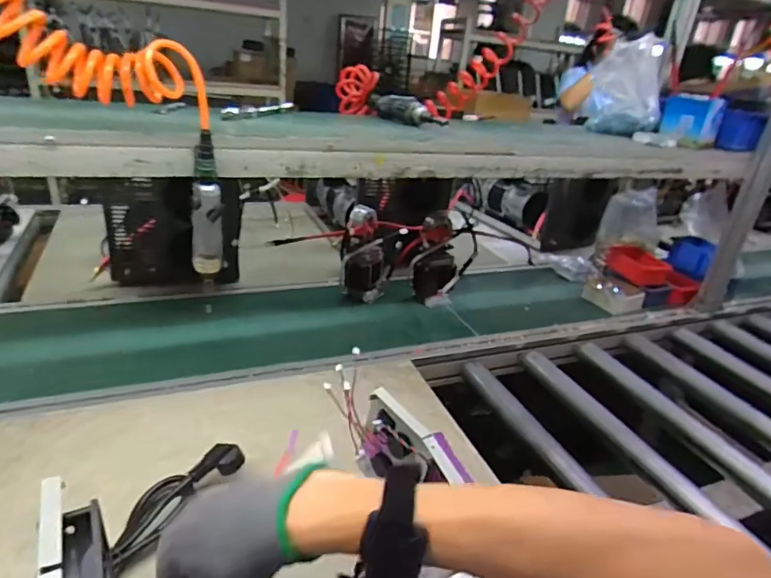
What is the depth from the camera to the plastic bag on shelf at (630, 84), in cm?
118.1
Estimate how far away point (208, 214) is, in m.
0.72
